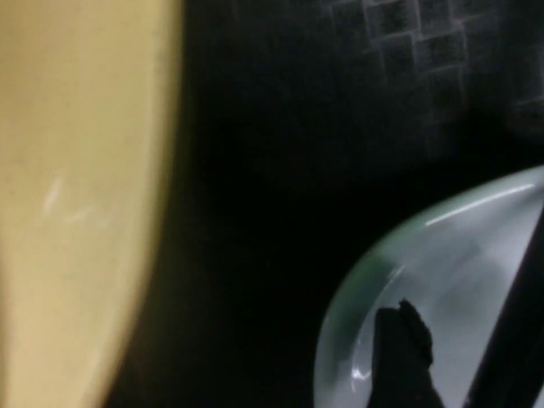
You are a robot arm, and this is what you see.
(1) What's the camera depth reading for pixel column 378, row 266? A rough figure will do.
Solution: 5 inches
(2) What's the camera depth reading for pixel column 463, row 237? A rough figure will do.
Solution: 5 inches
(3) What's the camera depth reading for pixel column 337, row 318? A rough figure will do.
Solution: 5 inches
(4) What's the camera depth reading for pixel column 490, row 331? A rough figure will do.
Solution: 6 inches
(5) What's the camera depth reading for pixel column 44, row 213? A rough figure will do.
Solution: 6 inches
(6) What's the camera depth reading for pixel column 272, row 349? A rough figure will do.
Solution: 6 inches
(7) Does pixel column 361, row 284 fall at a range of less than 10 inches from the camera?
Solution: yes
